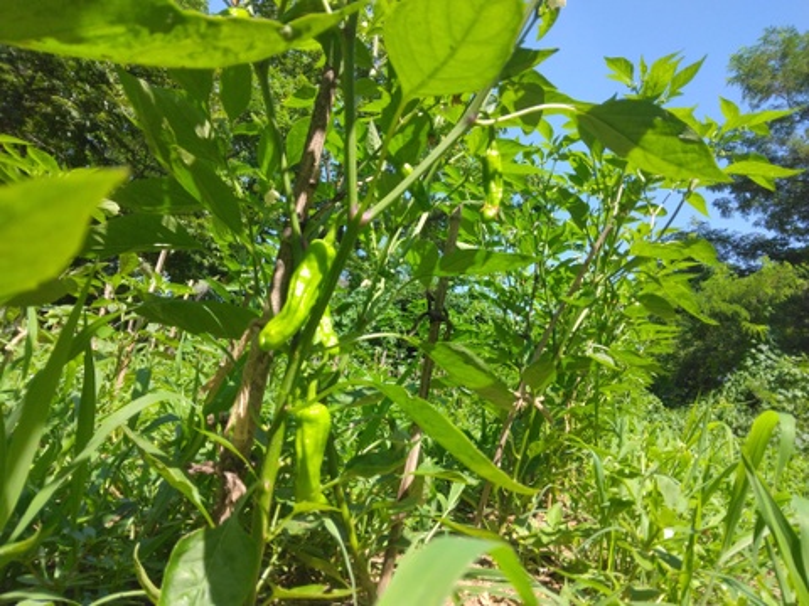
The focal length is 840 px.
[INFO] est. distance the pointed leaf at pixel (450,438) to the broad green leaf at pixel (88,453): 228 mm
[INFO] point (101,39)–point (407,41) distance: 170 mm
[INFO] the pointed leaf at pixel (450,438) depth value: 518 mm
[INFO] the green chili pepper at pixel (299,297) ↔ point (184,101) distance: 174 mm
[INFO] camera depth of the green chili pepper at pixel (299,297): 531 mm
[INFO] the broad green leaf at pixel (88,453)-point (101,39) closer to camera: point (101,39)
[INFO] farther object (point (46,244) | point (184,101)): point (184,101)
